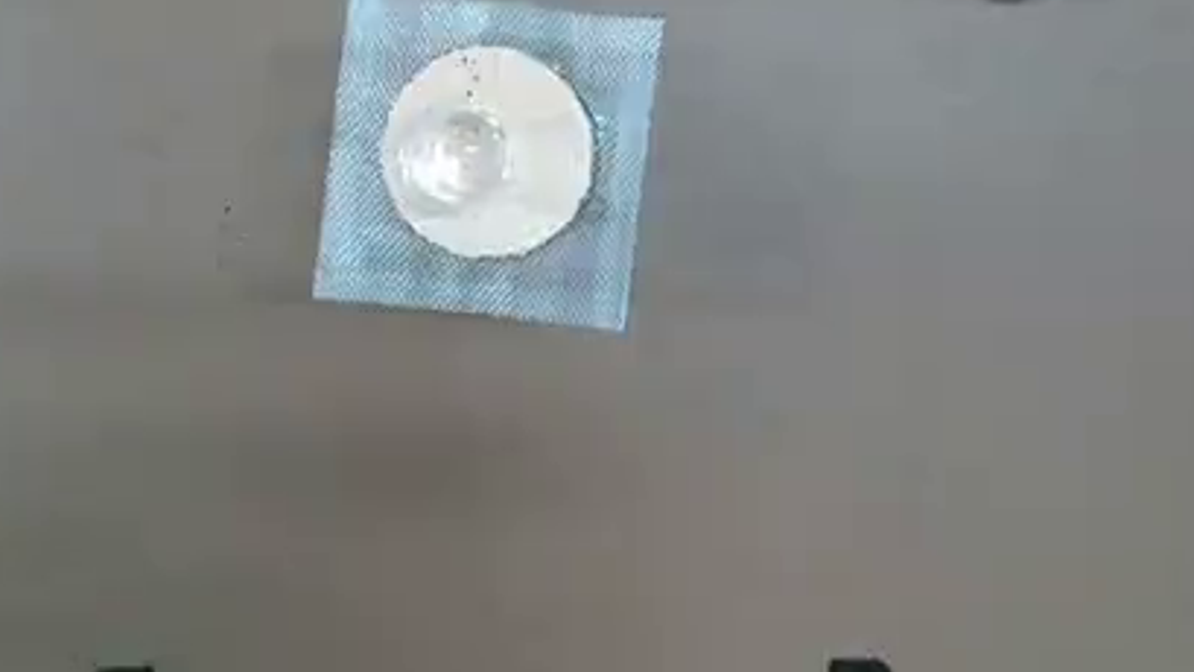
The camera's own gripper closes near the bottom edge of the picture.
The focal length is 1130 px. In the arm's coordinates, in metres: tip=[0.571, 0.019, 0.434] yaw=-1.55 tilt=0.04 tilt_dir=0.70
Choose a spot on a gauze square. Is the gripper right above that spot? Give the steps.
Gauze square: at (573, 281)
Spot straight below the gripper: (574, 308)
Gap right in the picture ≈ 0.003 m
Gap up in the picture ≈ 0.026 m
Picture right, in the arm's axes = (cos(yaw), sin(yaw)) = (cos(-1.55), sin(-1.55)) = (0.021, -1.000)
Picture up, in the arm's axes = (-sin(yaw), cos(yaw)) = (1.000, 0.021)
Move = gap right × picture right + gap up × picture up = 0.003 × (0.021, -1.000) + 0.026 × (1.000, 0.021) = (0.026, -0.002) m
New position = tip + move = (0.571, 0.019) + (0.026, -0.002) = (0.597, 0.017) m
Distance to move = √(0.026² + (-0.002)²) = 0.026 m
Lined up (within 0.02 m)? 0.026 ≥ 0.02, so no
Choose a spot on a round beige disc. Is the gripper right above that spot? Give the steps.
Round beige disc: at (488, 144)
Spot straight below the gripper: (574, 308)
Gap right in the picture ≈ -0.029 m
Gap up in the picture ≈ 0.081 m
Picture right, in the arm's axes = (cos(yaw), sin(yaw)) = (cos(-1.55), sin(-1.55)) = (0.021, -1.000)
Picture up, in the arm's axes = (-sin(yaw), cos(yaw)) = (1.000, 0.021)
Move = gap right × picture right + gap up × picture up = -0.029 × (0.021, -1.000) + 0.081 × (1.000, 0.021) = (0.080, 0.031) m
New position = tip + move = (0.571, 0.019) + (0.080, 0.031) = (0.651, 0.050) m
Distance to move = √(0.080² + 0.031²) = 0.086 m
Lined up (within 0.02 m)? 0.086 ≥ 0.02, so no
